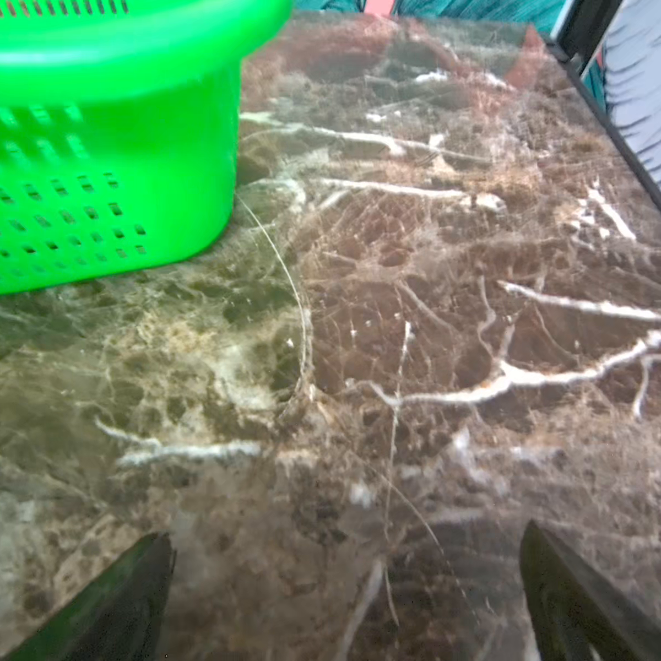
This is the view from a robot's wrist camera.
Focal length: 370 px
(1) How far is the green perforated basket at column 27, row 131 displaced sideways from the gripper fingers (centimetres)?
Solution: Left by 8.5 cm.
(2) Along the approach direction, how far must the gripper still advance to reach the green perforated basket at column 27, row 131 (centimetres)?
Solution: 4.9 cm.
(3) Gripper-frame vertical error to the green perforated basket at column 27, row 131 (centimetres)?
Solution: Up by 9.0 cm.
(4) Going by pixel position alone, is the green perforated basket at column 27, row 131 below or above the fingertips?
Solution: Above.
